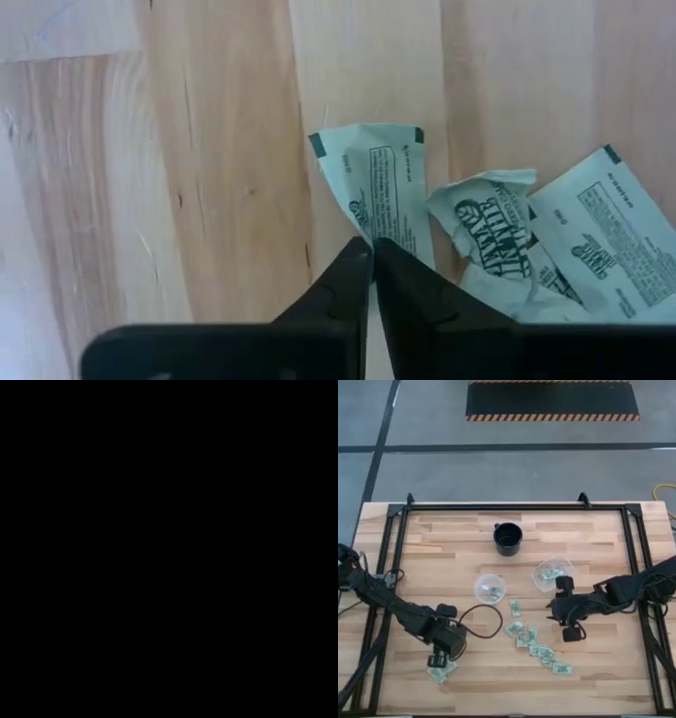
(1) How far from the surface at (249, 149) is the packet at pixel (364, 226)? Reply in plain English.
Solution: Estimated: 1.7 inches.
(2) Determine whether the packet at pixel (364, 226) is located at a distance greater than 2 inches from the camera. Answer yes or no.
Solution: yes
(3) What's the distance from my viewpoint to the surface at (546, 87)? Reply in plain English.
Solution: 4.0 inches from the camera.
(4) How far does the surface at (249, 149) lie from the point of view of this shot? Reply in plain English.
Solution: 4.1 inches.
(5) I need the actual distance from the surface at (546, 87) to the surface at (73, 70), not the on-screen one. Reply in plain English.
Solution: roughly 5.5 inches
(6) Estimate, in the real 3D scene, the distance from the surface at (476, 116) to the surface at (634, 218). Reply in plain English.
Solution: Roughly 2.4 inches.
